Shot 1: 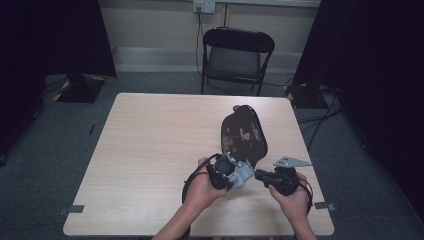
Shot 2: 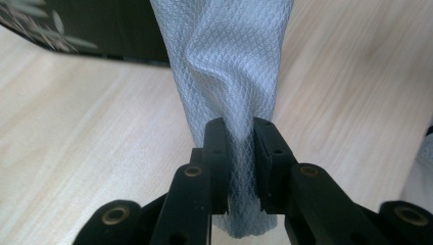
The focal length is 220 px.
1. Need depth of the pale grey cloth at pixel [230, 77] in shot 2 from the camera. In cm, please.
8.8
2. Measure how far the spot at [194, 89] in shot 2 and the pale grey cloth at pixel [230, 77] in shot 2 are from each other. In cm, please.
2.1
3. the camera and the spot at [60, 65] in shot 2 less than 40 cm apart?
yep
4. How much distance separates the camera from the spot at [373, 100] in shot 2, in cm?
18.4
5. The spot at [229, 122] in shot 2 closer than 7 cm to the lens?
nope
